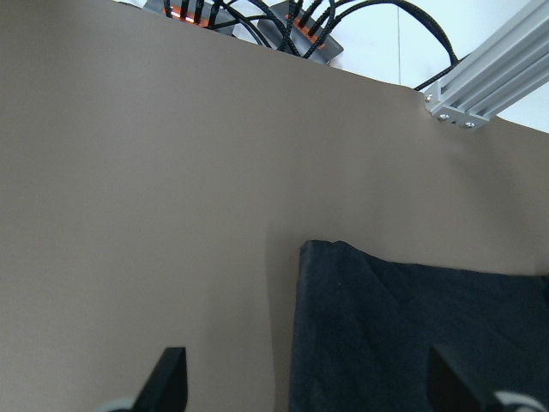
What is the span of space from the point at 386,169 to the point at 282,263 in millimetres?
144

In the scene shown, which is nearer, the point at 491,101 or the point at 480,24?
the point at 491,101

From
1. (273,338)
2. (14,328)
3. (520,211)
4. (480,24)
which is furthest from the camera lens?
(480,24)

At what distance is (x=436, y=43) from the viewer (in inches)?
22.31

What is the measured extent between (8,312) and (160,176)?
0.13m

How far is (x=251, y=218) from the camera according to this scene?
31.9 cm

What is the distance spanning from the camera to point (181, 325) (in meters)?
0.27

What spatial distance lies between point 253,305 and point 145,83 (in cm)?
19.9

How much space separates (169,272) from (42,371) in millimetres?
95

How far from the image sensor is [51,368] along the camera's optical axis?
0.795ft

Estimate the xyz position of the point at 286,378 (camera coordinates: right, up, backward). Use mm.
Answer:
(8, -121, -283)

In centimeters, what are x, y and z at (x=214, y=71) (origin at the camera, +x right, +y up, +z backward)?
(-5.4, 12.1, -35.4)

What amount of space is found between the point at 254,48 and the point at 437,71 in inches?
11.72

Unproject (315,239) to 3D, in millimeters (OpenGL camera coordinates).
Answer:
(33, -26, -331)

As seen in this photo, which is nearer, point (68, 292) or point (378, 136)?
point (68, 292)

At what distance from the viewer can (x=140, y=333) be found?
26.4 cm

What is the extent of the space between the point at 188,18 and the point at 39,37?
145 mm

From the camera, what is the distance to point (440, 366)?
129mm

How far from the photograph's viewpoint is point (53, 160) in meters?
0.29

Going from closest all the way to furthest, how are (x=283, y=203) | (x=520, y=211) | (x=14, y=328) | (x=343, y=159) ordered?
(x=14, y=328), (x=283, y=203), (x=343, y=159), (x=520, y=211)

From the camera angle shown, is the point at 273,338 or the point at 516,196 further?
the point at 516,196

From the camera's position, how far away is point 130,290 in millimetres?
272

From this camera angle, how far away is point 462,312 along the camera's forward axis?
0.35 meters
